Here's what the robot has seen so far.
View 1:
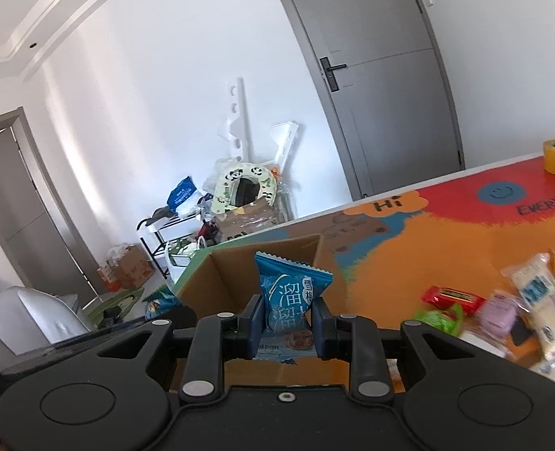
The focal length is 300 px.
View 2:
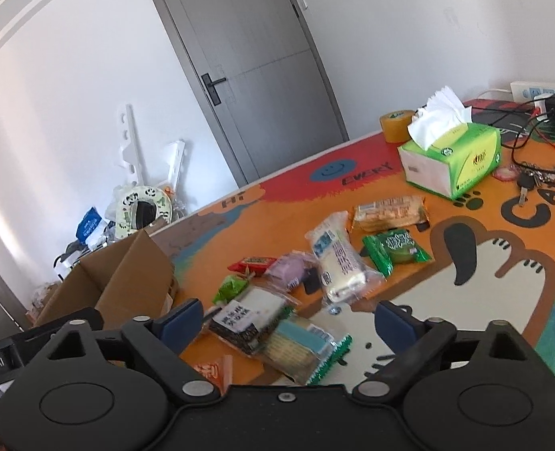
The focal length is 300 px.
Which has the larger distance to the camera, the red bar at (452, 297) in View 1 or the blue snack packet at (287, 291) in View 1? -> red bar
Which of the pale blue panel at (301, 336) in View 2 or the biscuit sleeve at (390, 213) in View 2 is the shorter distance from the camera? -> pale blue panel
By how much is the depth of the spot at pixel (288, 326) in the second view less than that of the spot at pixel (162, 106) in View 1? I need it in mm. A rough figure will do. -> 1676
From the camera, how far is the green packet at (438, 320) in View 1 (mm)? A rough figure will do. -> 239
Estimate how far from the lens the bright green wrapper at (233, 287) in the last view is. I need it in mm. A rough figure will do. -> 325
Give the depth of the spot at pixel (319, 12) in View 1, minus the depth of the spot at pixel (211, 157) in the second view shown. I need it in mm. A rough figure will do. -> -476
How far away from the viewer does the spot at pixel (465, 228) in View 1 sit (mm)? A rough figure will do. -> 383
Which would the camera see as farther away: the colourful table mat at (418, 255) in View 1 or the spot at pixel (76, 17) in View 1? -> spot at pixel (76, 17) in View 1
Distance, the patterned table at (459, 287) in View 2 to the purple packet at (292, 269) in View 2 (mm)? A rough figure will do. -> 171
